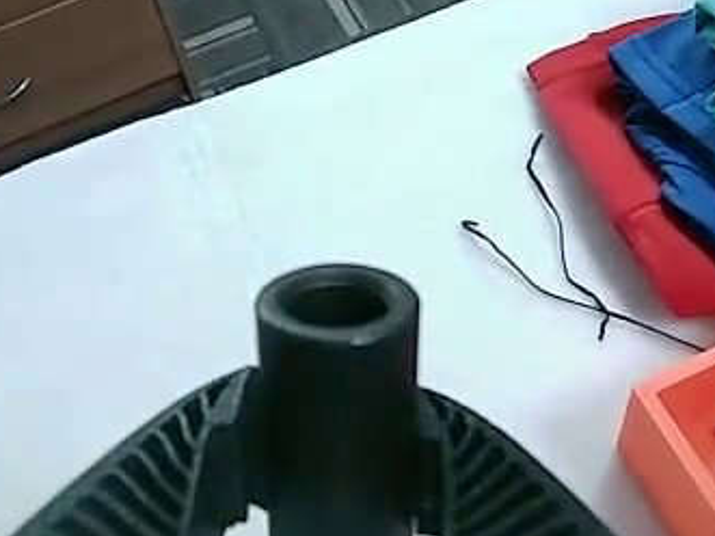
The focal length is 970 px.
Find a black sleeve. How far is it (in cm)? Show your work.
Pixel: (340, 422)
Endpoints: (253, 426), (420, 426)
Span in pixels = 420 - 253 = 167 px
Actual span: about 2.2 cm
Distance = focal length * actual span / span in pixels = 970 * 2.2 / 167 = 12.8 cm
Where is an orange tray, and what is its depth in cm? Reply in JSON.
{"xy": [675, 441], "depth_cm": 28.3}
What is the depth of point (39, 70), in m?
1.24
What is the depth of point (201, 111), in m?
0.44
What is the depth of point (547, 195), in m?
0.39
